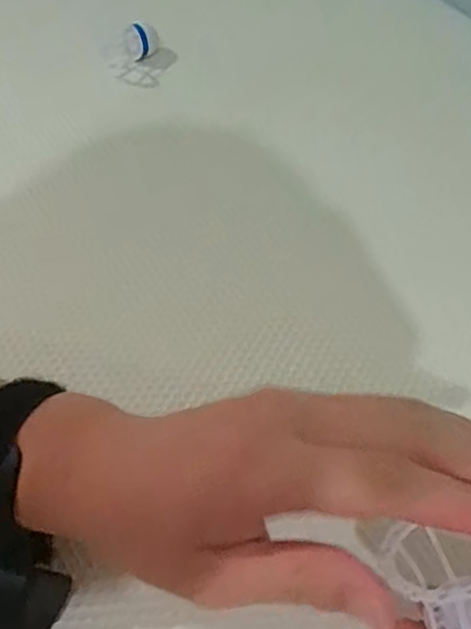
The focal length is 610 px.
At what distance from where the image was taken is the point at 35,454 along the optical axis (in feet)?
0.796

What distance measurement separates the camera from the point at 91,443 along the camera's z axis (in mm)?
237

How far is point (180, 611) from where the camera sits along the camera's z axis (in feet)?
0.912

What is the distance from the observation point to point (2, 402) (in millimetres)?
261

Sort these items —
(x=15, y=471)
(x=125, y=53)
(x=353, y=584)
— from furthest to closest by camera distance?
1. (x=125, y=53)
2. (x=15, y=471)
3. (x=353, y=584)

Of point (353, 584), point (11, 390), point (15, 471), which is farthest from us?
point (11, 390)

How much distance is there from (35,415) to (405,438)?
0.153m

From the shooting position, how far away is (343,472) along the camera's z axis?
0.600ft

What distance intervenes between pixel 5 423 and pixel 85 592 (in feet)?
0.305

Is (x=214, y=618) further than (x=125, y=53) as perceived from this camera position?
No

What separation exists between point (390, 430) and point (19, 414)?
0.154 meters

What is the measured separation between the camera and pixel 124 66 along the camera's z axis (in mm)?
514

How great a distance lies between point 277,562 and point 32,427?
11.7cm

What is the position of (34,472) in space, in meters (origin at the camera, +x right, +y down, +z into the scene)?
(-0.078, 0.061, 0.239)

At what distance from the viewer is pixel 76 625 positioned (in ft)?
0.909

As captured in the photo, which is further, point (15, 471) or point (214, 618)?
point (214, 618)

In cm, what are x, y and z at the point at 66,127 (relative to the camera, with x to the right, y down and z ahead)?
(-12.7, -14.0, 46.2)

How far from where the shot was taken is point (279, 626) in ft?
0.897

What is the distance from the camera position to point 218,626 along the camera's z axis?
0.274 m

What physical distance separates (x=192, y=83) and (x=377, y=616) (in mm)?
419

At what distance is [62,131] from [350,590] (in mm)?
386

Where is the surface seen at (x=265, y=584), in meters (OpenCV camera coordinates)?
(0.010, 0.087, 0.194)
